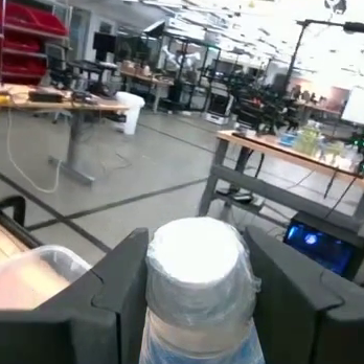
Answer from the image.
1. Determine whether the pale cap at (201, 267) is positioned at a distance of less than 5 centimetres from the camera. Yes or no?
No.
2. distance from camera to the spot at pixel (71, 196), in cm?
Roughly 288.9 centimetres.
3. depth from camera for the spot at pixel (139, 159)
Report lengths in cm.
Somewhere near 426.1 centimetres.
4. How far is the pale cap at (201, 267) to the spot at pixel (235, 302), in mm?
Roughly 13 millimetres in a straight line.
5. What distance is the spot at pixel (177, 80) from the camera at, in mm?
Its depth is about 6178 millimetres.
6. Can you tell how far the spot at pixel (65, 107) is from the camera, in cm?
It's roughly 269.2 centimetres from the lens.
